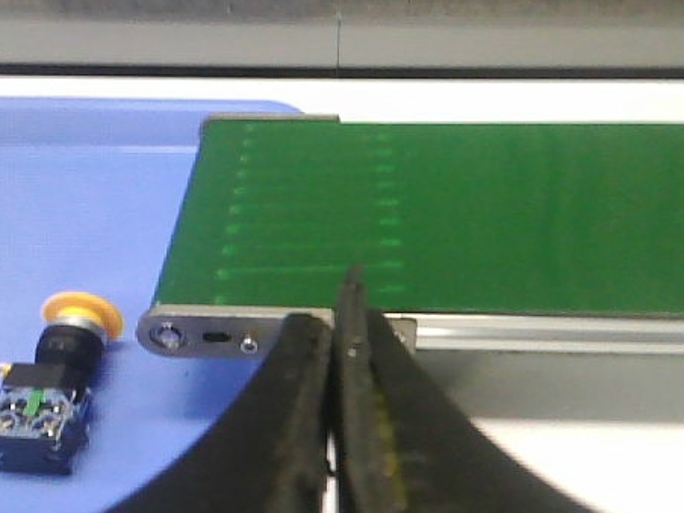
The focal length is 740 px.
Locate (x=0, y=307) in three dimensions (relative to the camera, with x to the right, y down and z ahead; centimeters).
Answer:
(-17.8, 2.6, 39.3)

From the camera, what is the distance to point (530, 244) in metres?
0.341

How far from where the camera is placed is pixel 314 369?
3.69 inches

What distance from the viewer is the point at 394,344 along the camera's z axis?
0.101 metres

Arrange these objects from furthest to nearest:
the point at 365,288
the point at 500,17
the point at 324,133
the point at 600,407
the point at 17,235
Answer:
the point at 500,17, the point at 17,235, the point at 324,133, the point at 600,407, the point at 365,288

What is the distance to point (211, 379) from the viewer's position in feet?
1.205

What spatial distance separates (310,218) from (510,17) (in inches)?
11.51

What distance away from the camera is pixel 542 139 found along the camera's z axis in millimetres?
402

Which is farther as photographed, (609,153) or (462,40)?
(462,40)

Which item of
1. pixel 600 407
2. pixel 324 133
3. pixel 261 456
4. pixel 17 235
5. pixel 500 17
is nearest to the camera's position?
pixel 261 456

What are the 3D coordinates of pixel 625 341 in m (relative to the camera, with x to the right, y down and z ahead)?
(0.119, 0.035, 0.320)

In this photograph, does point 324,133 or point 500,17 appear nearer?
point 324,133

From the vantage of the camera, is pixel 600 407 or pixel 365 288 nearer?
pixel 365 288

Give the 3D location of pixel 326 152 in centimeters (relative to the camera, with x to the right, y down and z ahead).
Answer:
(-0.8, -5.5, 39.0)

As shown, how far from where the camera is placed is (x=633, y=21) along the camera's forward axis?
551 mm

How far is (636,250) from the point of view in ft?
1.111

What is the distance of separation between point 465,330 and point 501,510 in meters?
0.256

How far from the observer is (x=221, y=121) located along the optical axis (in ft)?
1.331

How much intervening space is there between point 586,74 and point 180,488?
58.4cm

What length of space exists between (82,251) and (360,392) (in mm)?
370

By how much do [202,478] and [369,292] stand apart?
0.250 metres

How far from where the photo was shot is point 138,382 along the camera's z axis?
364 mm

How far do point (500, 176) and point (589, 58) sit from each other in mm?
255
